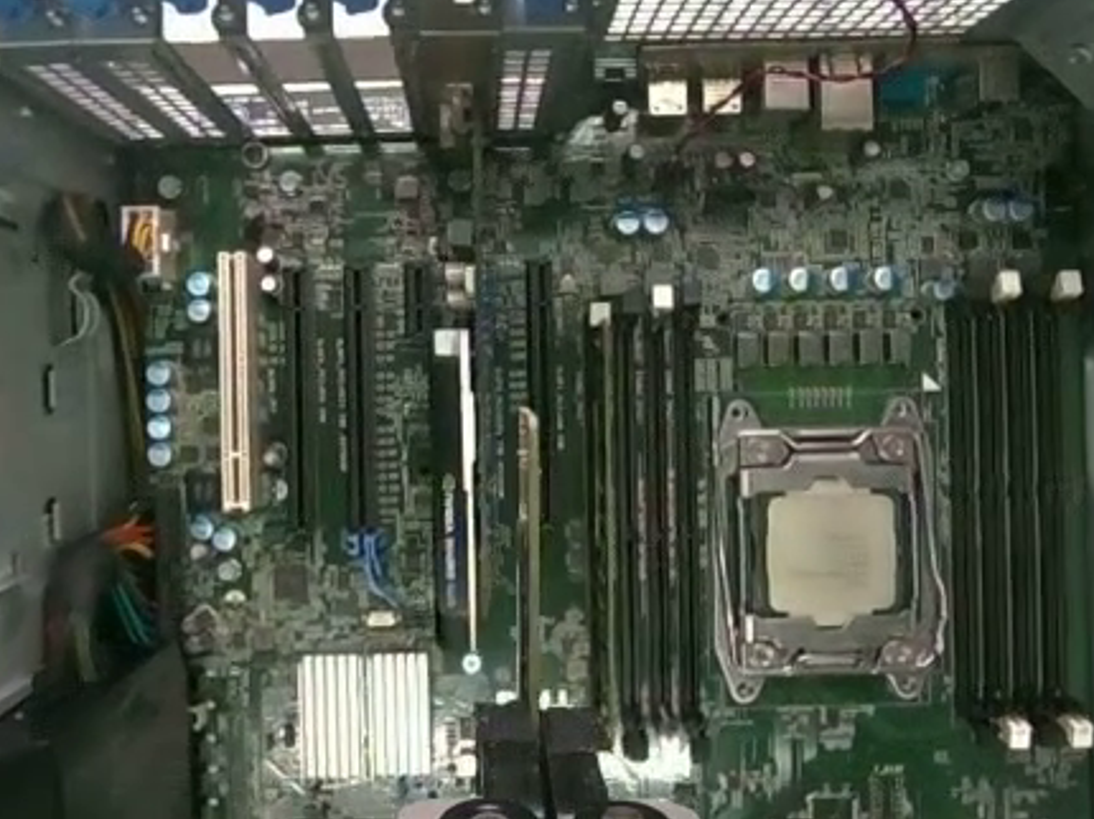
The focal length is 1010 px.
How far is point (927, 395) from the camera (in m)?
0.344
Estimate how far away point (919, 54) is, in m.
0.321
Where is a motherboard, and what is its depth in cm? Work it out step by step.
Position in the image: (665, 426)
Edges: (187, 513), (1077, 482)
Size in the image = sqrt((1077 - 187)^2 + (513 - 482)^2) = 891 px
Physical size ≈ 30.4 cm
Depth = focal length * physical size / size in the image = 1010 * 30.4 / 891 = 34.5 cm
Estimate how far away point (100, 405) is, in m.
0.325
